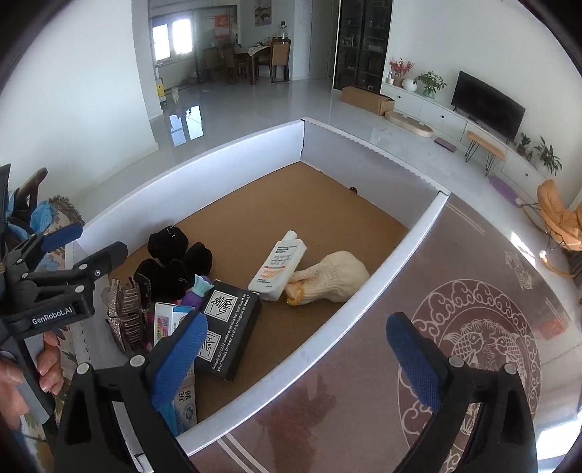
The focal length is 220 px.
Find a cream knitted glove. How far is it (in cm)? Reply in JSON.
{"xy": [331, 278], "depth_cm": 24.4}
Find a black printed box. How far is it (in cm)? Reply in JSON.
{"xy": [227, 327], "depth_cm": 21.3}
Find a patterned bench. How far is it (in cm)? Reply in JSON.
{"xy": [472, 345], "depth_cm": 22.8}
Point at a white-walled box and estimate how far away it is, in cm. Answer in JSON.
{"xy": [379, 288], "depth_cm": 17.4}
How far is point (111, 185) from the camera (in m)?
1.346
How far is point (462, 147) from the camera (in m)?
1.869
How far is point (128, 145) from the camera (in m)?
1.334
